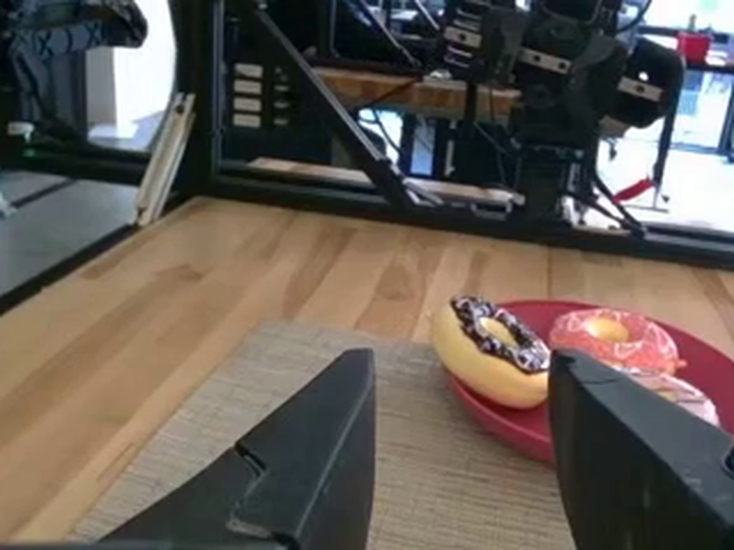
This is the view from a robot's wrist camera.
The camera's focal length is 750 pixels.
the spot at pixel 228,139 distance from lens: 84.3 centimeters.
the spot at pixel 532,516 to the spot at pixel 228,139 dist: 59.9 centimeters.
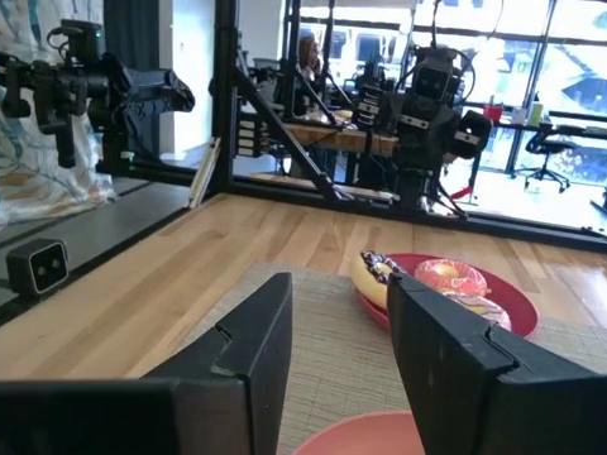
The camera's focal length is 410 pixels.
the spot at pixel 108,305 distance from lens: 41.9 centimeters.
the spot at pixel 372,288 to the spot at pixel 108,305 dist: 27.3 centimeters.
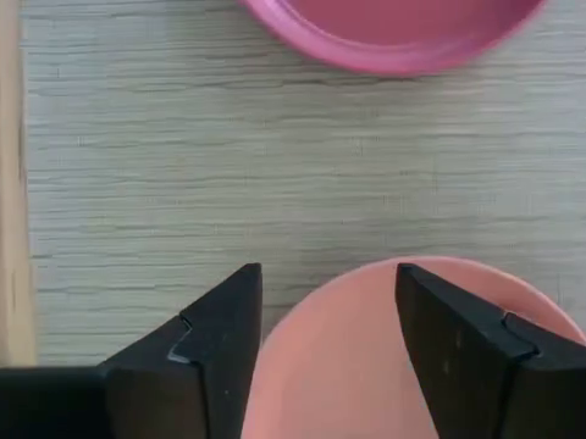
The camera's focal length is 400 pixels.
the spot at pixel 265,100 distance from lens: 23.0 centimeters.
the spot at pixel 53,35 to the spot at pixel 57,181 dist: 8.6 centimeters.
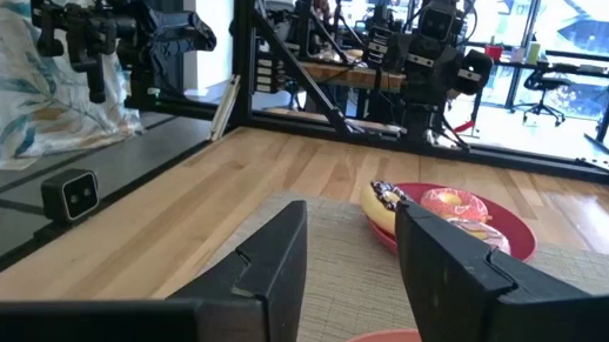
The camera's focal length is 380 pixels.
the spot at pixel 542,145 distance from lens: 285.7 centimeters.
the spot at pixel 514,114 to the spot at pixel 66,205 dist: 398.0 centimeters.
